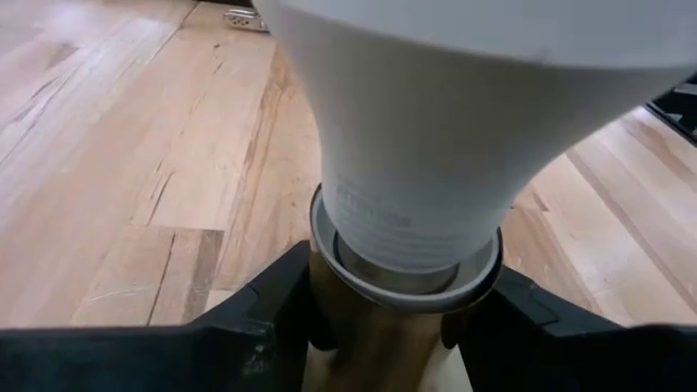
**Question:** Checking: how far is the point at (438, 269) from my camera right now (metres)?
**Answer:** It's roughly 0.066 m from the lens.

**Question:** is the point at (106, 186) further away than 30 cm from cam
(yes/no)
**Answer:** no

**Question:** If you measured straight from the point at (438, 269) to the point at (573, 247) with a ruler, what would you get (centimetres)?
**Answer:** I get 13.5 cm.

